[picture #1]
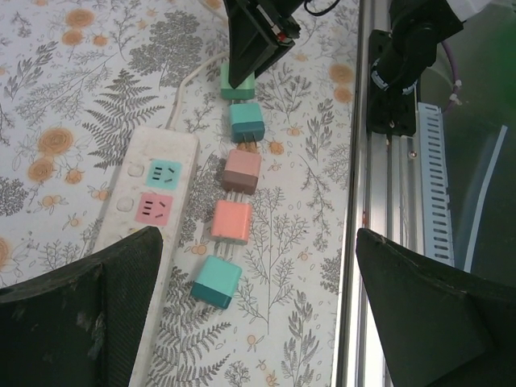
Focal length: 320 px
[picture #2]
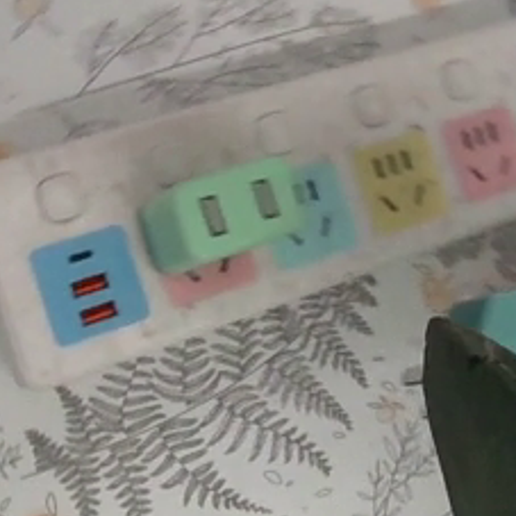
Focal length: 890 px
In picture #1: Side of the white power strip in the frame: left.
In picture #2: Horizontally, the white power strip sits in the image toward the right.
